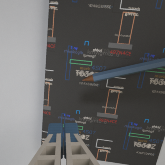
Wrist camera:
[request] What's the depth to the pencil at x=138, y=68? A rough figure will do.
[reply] I'd estimate 0.13 meters.
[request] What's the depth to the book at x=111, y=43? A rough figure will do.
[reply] I'd estimate 0.13 meters.
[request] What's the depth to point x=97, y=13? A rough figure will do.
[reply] I'd estimate 0.12 meters.
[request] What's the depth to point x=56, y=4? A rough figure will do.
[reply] I'd estimate 0.12 meters.
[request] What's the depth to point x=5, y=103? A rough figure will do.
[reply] I'd estimate 0.15 meters.
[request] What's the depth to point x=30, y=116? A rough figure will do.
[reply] I'd estimate 0.16 meters.
